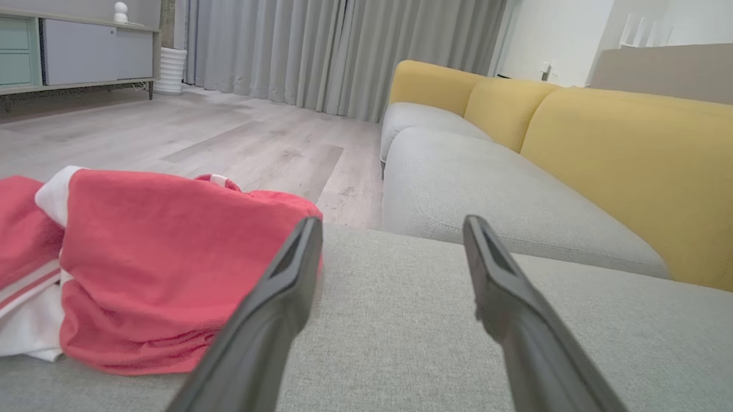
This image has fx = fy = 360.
Question: Depth of pixel (x=700, y=93) minus depth of pixel (x=549, y=256)? Roughly is fine.
Answer: 16 inches

Question: Find the depth of pixel (x=447, y=272). Roughly is fine.
Answer: 16 inches

Question: How far is pixel (x=618, y=181) from me, looking through this camera? Roughly is fine.
Answer: 38 inches

